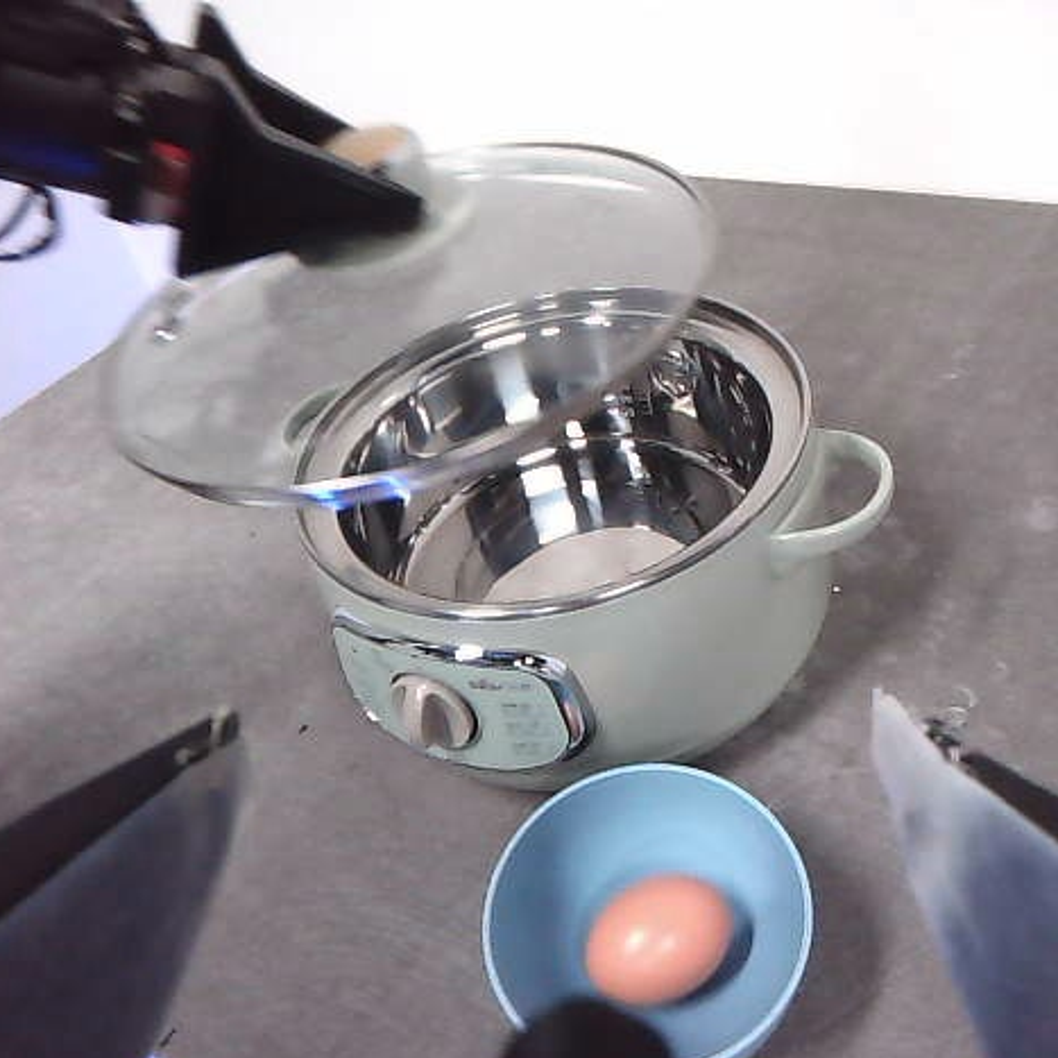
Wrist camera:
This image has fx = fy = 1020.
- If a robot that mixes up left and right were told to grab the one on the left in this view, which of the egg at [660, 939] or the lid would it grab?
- The egg
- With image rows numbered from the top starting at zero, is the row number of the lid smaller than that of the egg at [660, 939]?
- Yes
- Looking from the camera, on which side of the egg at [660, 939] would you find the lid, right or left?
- Left
